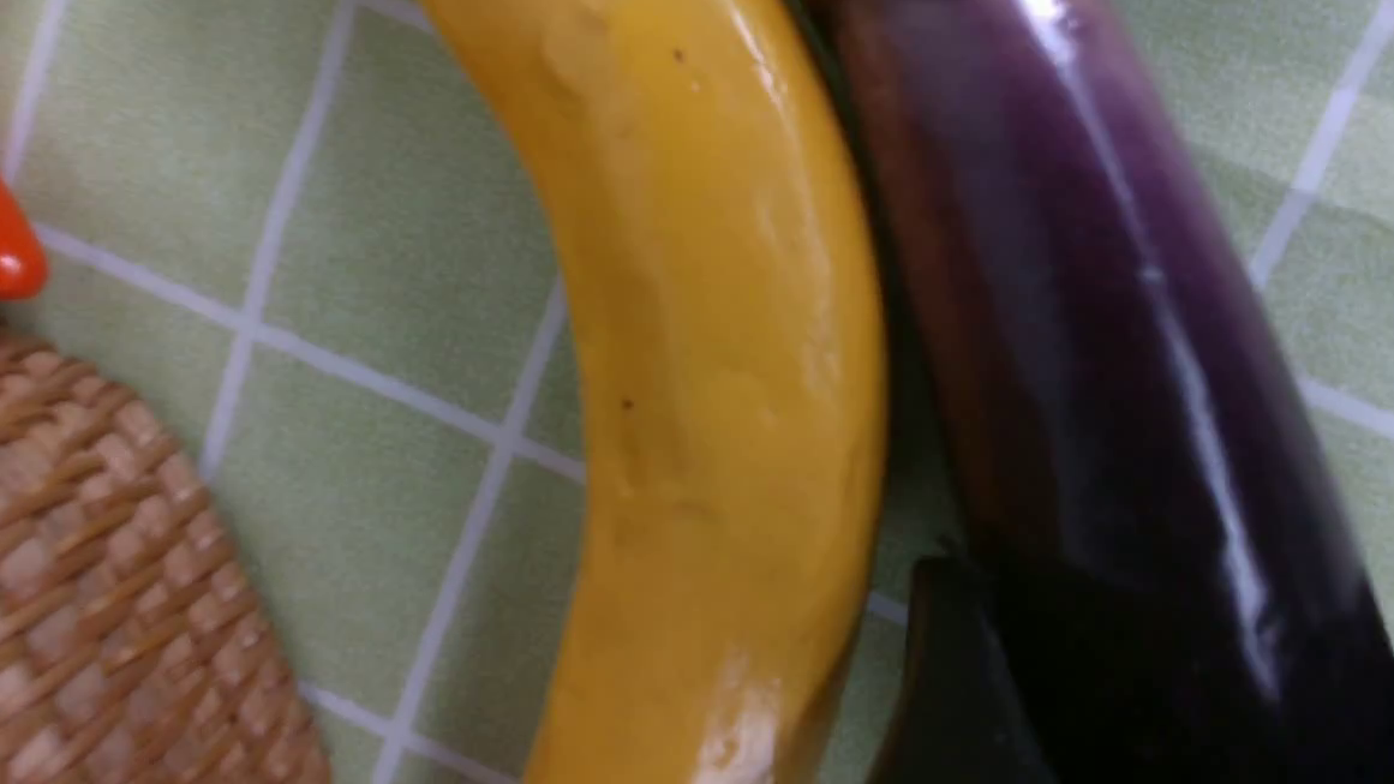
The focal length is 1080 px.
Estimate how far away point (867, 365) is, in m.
0.103
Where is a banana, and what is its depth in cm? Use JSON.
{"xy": [709, 316], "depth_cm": 10.0}
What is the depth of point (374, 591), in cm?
15.2
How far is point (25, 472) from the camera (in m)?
0.132
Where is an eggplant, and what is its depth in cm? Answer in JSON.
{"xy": [1081, 281], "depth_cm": 9.6}
